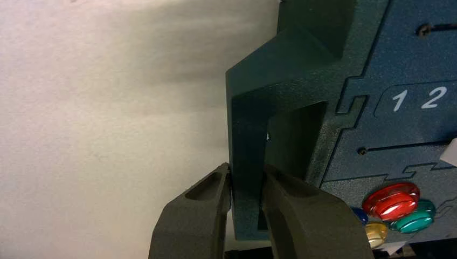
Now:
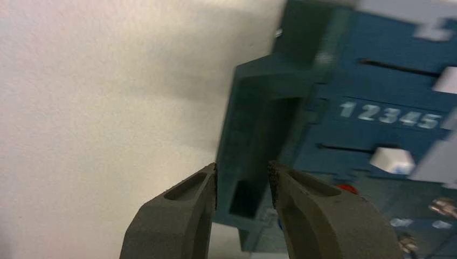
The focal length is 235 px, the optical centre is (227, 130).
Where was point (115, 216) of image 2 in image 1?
[85, 226]
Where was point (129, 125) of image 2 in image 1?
[19, 145]
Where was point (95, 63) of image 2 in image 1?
out of view
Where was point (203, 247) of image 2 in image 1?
on the gripper
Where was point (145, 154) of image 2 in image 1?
[62, 167]
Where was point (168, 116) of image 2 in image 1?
[50, 124]
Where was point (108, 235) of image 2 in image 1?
[93, 242]
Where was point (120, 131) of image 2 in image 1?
[17, 153]
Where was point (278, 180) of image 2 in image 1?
on the gripper
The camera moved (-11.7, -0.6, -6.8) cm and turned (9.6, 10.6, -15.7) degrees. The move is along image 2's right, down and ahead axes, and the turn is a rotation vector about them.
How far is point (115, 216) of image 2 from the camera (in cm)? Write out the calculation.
In image 1: (85, 226)
Lens distortion: small
With the camera's turn undone = (85, 226) rotated by (-9.6, -10.6, 15.7) degrees = (-32, 235)
Parallax in x = -32 − 115 = -147 px
Pixels from centre = -32 − 227 = -259 px
Depth = (focal length × move right − pixels from centre × move ahead) ÷ parallax = (235 × (-11.7) − (-259) × (-6.8)) ÷ (-147) = (-2749.5 − 1761.2) ÷ (-147) = -4510.7 ÷ (-147) = 30.7 cm
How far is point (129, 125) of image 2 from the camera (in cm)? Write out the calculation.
In image 1: (19, 145)
Lens distortion: small
With the camera's turn undone = (19, 145) rotated by (-9.6, -10.6, 15.7) degrees = (-77, 115)
Parallax in x = -77 − 129 = -206 px
Pixels from centre = -77 − 227 = -304 px
Depth = (focal length × move right − pixels from centre × move ahead) ÷ parallax = (235 × (-11.7) − (-304) × (-6.8)) ÷ (-206) = (-2749.5 − 2067.2) ÷ (-206) = -4816.7 ÷ (-206) = 23.4 cm
